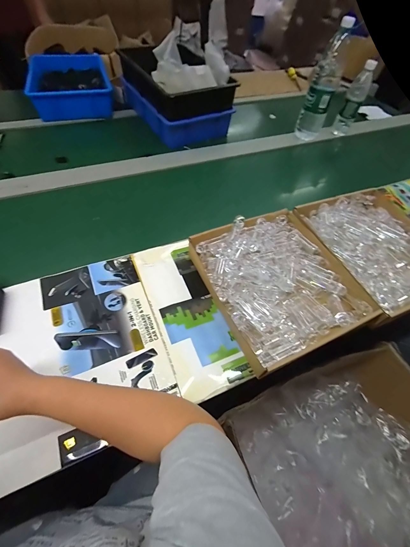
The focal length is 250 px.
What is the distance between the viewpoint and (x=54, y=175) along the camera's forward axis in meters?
0.717

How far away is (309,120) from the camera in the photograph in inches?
35.03

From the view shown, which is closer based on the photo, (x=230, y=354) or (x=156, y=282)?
(x=230, y=354)

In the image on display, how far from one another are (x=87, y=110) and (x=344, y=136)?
98.8 cm

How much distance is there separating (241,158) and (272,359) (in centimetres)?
70.6

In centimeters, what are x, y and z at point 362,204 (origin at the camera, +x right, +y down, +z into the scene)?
(42.0, -18.4, 67.9)

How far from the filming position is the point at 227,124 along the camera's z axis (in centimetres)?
90.6

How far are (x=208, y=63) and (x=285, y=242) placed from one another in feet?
2.353

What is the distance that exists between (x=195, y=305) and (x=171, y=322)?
0.060m

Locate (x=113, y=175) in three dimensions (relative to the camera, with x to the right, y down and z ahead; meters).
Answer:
(-0.270, -0.288, 0.746)

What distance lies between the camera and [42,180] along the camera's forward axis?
707 mm

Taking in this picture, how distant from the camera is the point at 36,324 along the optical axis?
17.91 inches

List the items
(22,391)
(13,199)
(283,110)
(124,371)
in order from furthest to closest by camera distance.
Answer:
(283,110), (13,199), (124,371), (22,391)

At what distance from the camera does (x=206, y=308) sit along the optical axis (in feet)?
1.666

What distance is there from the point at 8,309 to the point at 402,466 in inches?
34.25

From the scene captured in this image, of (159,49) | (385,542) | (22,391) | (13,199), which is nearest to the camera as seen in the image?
(22,391)

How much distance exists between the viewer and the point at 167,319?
0.482 m

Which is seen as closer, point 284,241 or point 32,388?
point 32,388

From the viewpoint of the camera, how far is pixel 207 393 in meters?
0.415

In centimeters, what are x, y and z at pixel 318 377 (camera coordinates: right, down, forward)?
(32.6, 29.8, 73.2)

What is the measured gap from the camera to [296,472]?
1.977ft

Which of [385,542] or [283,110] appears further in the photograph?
[283,110]

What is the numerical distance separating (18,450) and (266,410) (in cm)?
58.8
